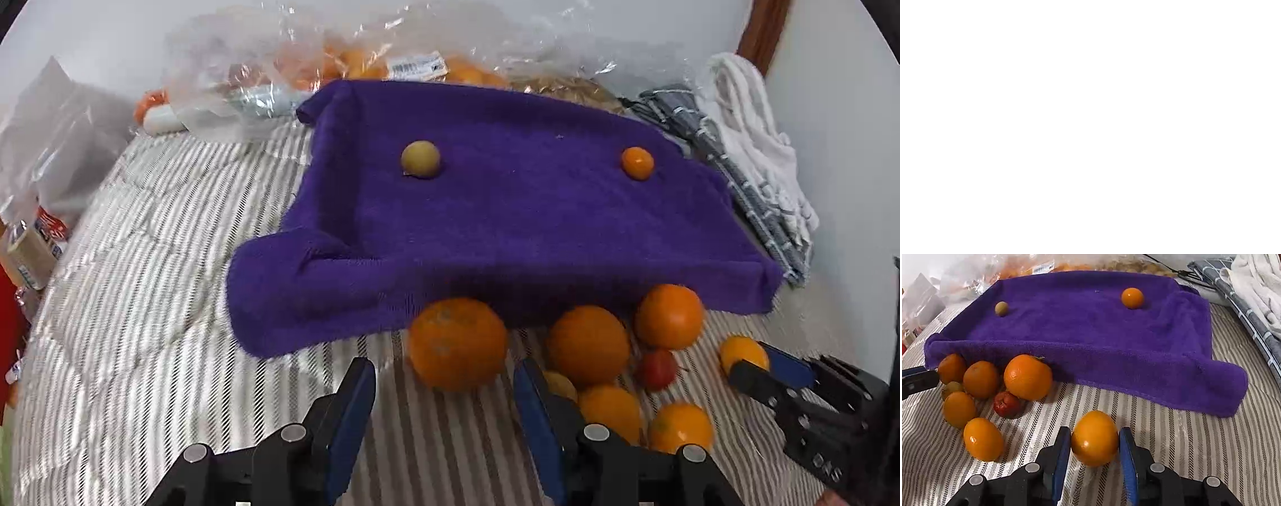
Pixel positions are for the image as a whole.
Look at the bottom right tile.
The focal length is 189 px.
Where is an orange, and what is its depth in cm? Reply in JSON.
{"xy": [1095, 438], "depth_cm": 10.8}
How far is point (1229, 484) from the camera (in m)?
0.100
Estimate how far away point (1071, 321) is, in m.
0.230
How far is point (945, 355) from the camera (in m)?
0.190
